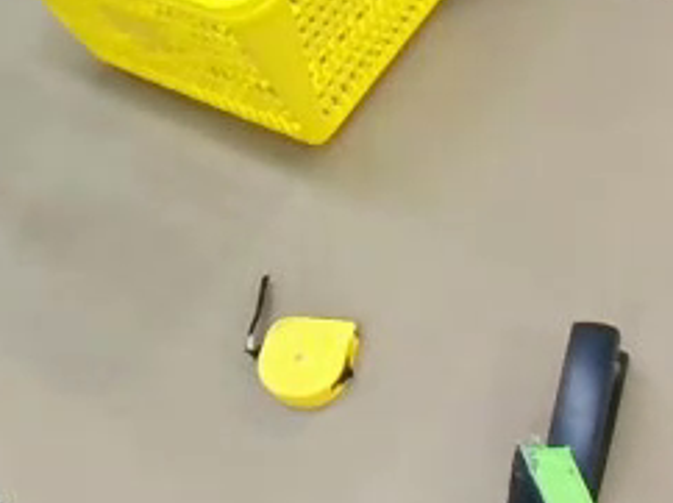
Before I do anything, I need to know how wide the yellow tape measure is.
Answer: 2.5 inches
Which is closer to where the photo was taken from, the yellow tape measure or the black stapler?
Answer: The black stapler
